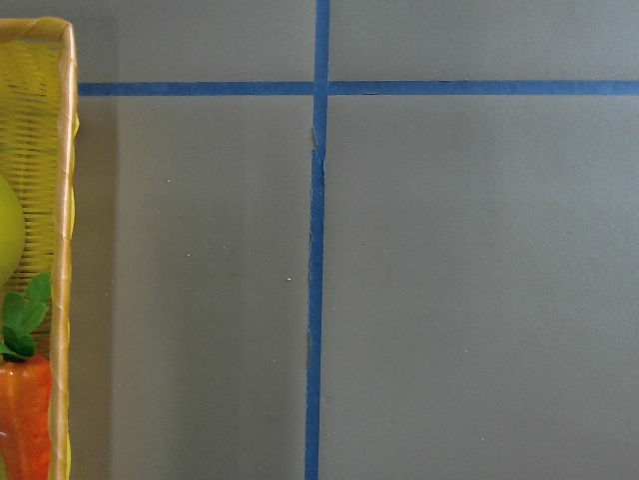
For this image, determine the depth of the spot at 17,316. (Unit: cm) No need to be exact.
32
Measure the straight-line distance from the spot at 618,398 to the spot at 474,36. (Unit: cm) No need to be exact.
28
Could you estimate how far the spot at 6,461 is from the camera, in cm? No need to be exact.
32
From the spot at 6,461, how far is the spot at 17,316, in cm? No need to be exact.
10
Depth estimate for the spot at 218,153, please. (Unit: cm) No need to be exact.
35
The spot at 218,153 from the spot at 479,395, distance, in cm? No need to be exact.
26
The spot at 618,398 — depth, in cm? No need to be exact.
33
